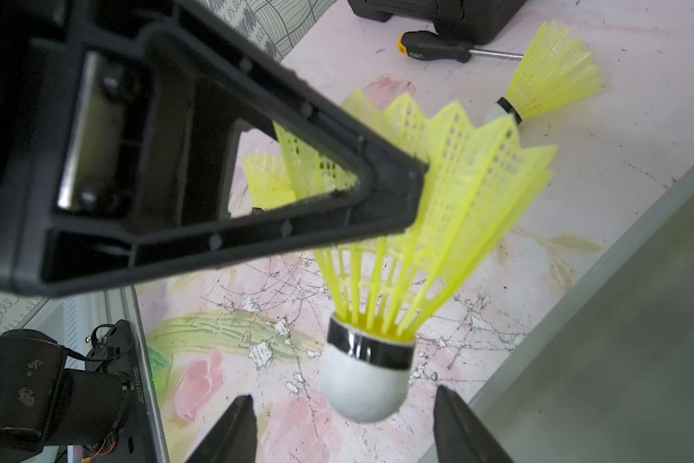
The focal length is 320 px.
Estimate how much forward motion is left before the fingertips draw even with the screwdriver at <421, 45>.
About 34.0 centimeters.
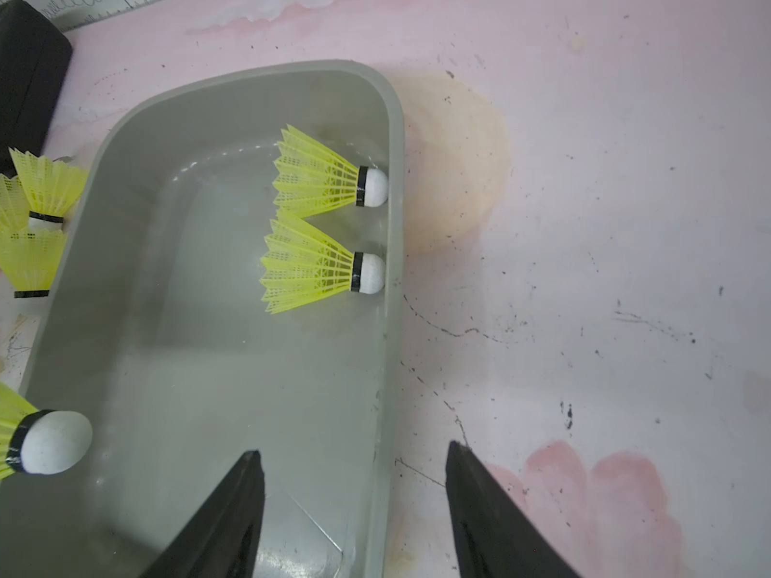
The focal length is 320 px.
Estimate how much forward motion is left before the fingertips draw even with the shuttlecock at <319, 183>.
About 16.2 centimeters.
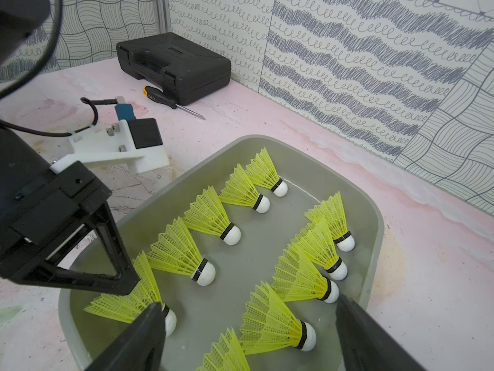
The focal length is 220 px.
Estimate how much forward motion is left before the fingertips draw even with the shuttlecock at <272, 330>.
About 6.5 centimeters.
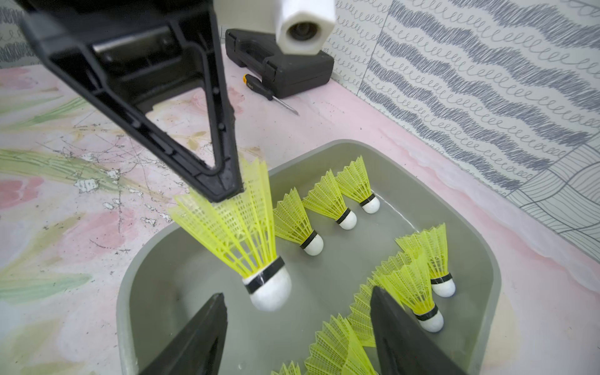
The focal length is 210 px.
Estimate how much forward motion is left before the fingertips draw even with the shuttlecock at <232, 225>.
About 2.8 centimeters.
